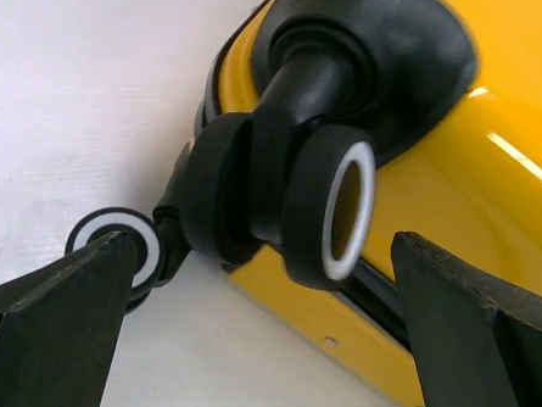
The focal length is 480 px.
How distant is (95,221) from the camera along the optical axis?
0.832 feet

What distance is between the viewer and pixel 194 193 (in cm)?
16.5

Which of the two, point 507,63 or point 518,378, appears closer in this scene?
point 518,378

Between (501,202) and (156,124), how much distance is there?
0.254 meters

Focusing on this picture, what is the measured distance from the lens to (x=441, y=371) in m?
0.106

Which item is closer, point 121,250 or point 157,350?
point 121,250

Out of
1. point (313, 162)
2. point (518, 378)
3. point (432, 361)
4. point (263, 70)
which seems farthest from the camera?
point (263, 70)

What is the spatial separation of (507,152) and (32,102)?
11.49 inches

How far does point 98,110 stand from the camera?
33.7 centimetres

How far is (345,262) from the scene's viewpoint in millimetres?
165

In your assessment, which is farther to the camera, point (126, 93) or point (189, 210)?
point (126, 93)

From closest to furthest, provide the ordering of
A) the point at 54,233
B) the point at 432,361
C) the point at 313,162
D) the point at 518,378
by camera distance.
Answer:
the point at 518,378 < the point at 432,361 < the point at 313,162 < the point at 54,233

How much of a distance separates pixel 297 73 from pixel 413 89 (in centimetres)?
4.5

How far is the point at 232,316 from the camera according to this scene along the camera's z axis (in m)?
0.324

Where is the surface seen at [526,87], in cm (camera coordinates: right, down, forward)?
(10.4, -4.7, 18.7)

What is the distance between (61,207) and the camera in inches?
11.70

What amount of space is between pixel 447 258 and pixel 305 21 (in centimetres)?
10.8

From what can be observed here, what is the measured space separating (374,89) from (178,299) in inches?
7.83

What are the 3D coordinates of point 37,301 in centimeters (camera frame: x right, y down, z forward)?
(-4.6, 1.9, 9.1)

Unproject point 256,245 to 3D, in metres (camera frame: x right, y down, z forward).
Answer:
(-0.006, 0.016, 0.181)

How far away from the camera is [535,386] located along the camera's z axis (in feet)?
0.219

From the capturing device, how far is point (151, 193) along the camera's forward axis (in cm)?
33.2

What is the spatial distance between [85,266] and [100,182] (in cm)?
21.7
